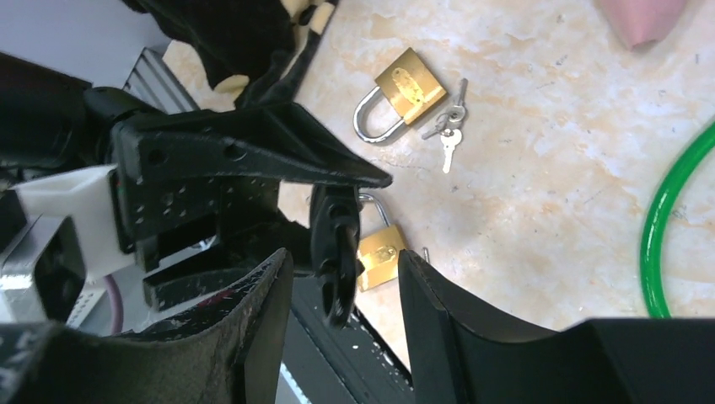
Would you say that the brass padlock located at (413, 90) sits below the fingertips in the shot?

Nope.

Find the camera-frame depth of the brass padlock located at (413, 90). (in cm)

36.6 cm.

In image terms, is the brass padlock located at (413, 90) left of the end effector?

Nope.

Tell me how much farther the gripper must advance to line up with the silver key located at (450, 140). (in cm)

19.9 cm.

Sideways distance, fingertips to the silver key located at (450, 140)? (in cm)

9.6 cm right.

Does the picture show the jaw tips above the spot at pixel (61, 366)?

Yep.

